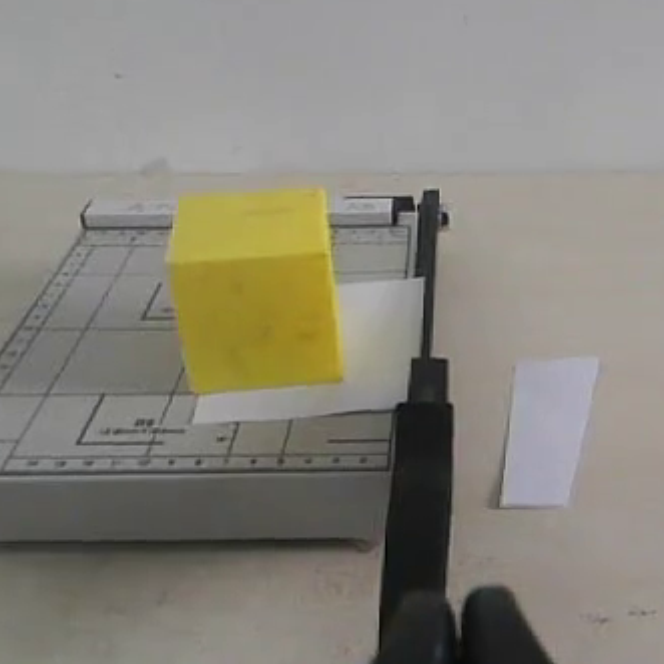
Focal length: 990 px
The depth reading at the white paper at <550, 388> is 18.2 inches.
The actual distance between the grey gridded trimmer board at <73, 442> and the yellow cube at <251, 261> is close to 3.8 inches.
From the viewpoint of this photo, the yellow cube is 14.4 inches away.
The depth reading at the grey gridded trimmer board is 14.7 inches.
